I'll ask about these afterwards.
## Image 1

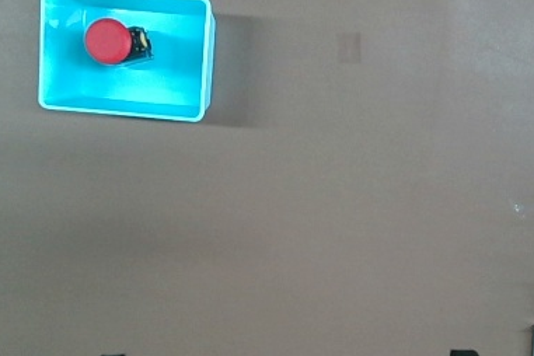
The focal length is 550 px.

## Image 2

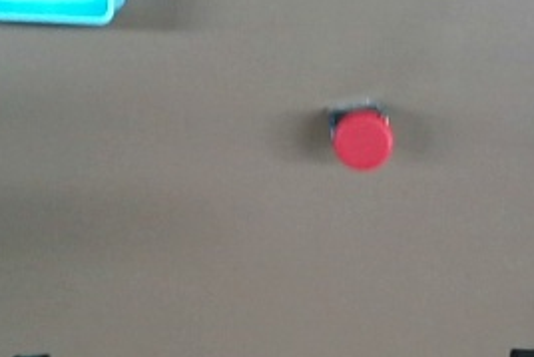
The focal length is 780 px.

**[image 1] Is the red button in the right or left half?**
left

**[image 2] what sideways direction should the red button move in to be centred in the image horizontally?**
left

